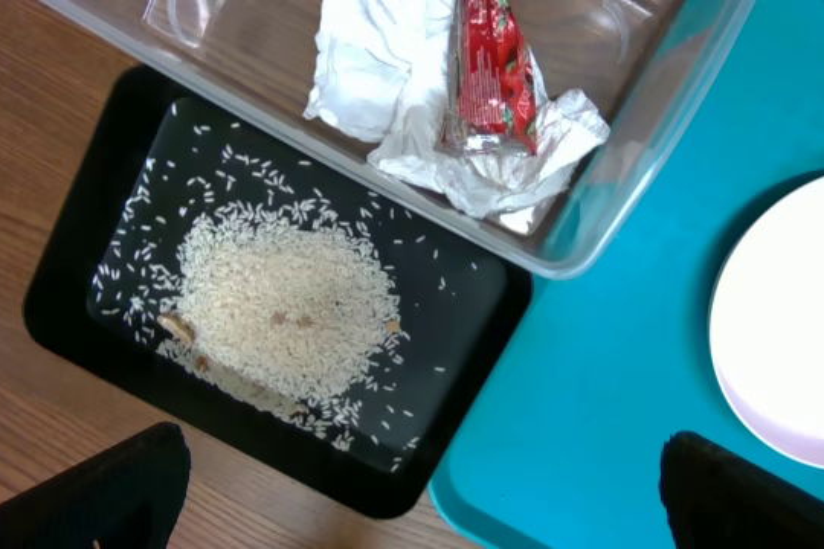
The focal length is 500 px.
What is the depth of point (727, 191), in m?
0.309
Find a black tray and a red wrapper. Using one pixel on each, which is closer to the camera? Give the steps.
Black tray: at (353, 475), depth ≈ 33.3 cm
Red wrapper: at (489, 124), depth ≈ 26.8 cm
Compare the depths: 26.8 < 33.3
Closer: red wrapper
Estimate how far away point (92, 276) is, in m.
0.331
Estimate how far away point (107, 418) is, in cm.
34.7
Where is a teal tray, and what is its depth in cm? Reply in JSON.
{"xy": [600, 383], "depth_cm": 32.7}
